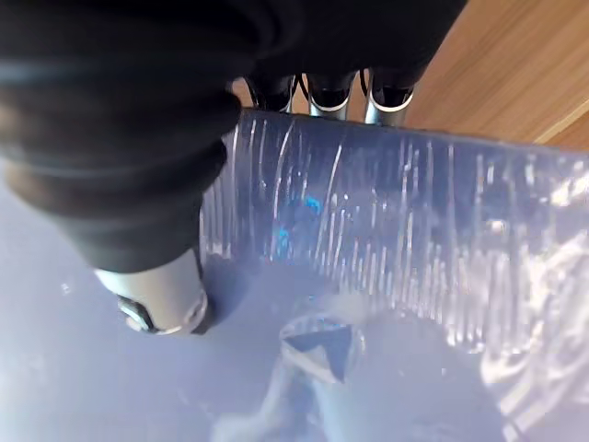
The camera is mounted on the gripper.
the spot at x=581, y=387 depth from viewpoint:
0.08 m
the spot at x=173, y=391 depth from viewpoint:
0.11 m
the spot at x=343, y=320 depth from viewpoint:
0.14 m
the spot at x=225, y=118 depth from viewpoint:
0.07 m
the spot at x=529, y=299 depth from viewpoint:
0.13 m
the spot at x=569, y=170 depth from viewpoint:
0.12 m
